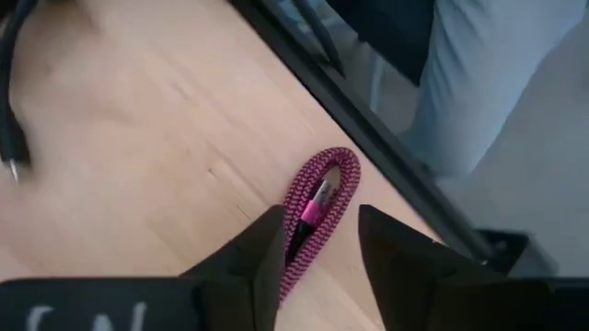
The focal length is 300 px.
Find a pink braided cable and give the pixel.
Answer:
[317,199]

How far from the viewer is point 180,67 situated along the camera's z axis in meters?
0.145

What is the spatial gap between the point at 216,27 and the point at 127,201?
0.096 metres

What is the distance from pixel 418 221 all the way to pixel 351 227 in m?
0.039

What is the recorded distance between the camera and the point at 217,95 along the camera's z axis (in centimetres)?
14.7

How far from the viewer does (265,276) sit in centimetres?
6.9

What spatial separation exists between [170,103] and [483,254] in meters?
0.182

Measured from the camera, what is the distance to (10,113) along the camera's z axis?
0.126 meters

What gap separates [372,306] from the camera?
0.149 meters

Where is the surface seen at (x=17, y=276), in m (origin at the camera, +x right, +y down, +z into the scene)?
(-0.114, 0.044, 0.120)

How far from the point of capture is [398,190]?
0.160 meters

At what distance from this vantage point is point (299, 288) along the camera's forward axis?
5.63 inches

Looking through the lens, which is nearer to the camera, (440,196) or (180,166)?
(180,166)

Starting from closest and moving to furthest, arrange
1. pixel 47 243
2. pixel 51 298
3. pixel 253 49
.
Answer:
pixel 51 298 < pixel 47 243 < pixel 253 49

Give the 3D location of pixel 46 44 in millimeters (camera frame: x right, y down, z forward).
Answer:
(-114, -56, 134)

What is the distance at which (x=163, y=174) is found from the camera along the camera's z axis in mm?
137

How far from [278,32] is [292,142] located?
0.059 meters

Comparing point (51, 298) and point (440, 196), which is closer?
point (51, 298)
